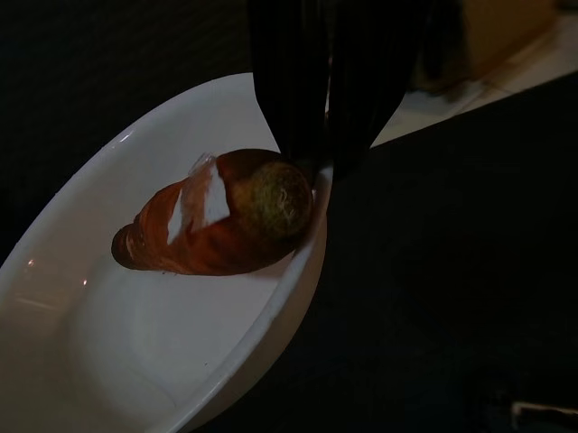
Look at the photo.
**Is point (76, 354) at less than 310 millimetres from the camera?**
Yes

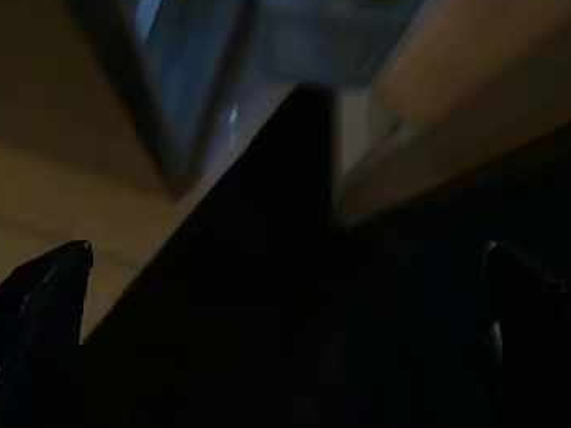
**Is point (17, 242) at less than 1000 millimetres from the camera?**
Yes

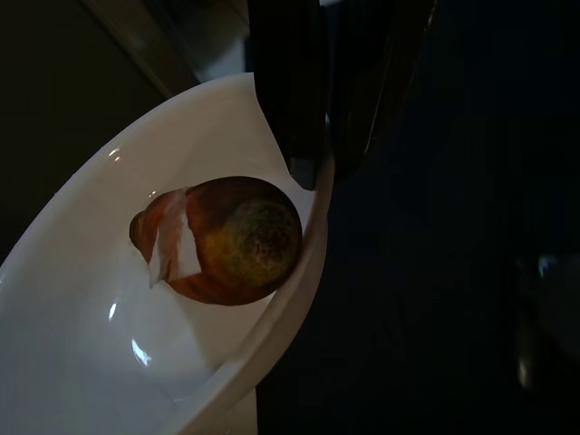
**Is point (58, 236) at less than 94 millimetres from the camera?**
No

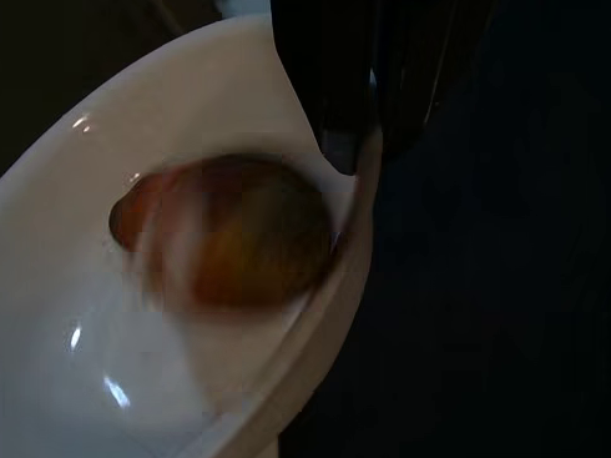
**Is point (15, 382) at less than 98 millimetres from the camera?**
No

